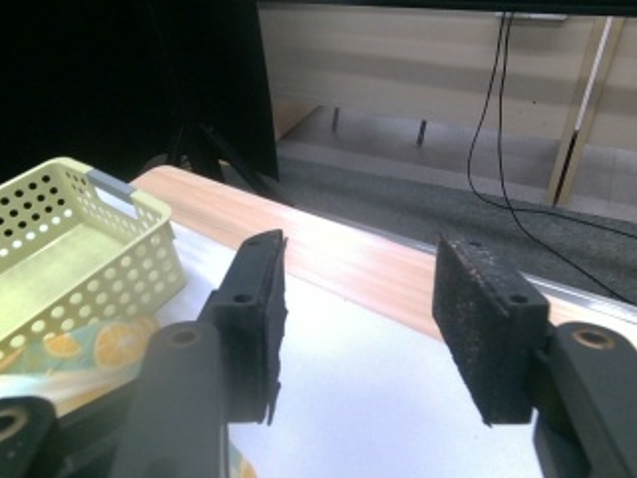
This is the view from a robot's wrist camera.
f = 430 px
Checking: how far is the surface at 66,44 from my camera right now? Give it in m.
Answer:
1.034 m.
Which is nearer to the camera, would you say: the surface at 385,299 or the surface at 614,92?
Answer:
The surface at 385,299.
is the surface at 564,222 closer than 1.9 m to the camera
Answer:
Yes.
